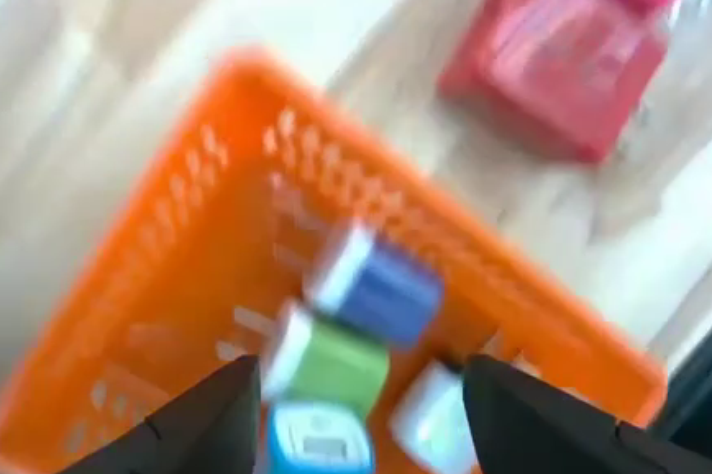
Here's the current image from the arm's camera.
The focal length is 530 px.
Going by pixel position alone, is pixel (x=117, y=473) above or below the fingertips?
below
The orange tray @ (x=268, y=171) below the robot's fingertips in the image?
no
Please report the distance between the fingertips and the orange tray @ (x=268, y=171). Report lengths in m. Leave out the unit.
0.086
